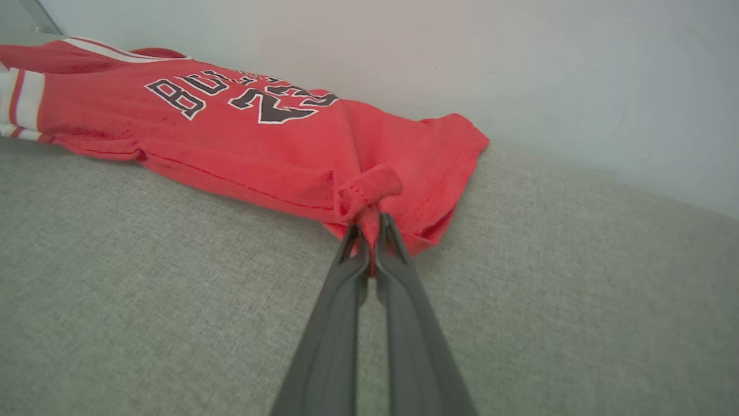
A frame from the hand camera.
Q: Tell me the distance from the viewpoint to the garment at (x=243, y=133). [centimetres]
A: approx. 20.5 cm
Q: Is the spot at (x=61, y=234) further back in the scene than the spot at (x=588, y=90)?
A: no
Q: How much distance separates the camera from the spot at (x=87, y=197)? [centimetres]
A: approx. 17.3 cm
Q: In the actual world, the garment at (x=243, y=133) is how far from the spot at (x=601, y=357)? [centimetres]
A: approx. 25.0 cm
Q: Depth-wise, the spot at (x=583, y=148) or the spot at (x=601, y=357): which comes first?
A: the spot at (x=601, y=357)
Q: Quick one: depth of the spot at (x=213, y=84)? [centimetres]
A: approx. 26.1 cm
Q: Camera-to-spot at (x=637, y=245) range? [centimetres]
A: approx. 18.0 cm
Q: How far do you reckon the spot at (x=583, y=148) is from the spot at (x=213, y=84)? [centimetres]
A: approx. 44.8 cm
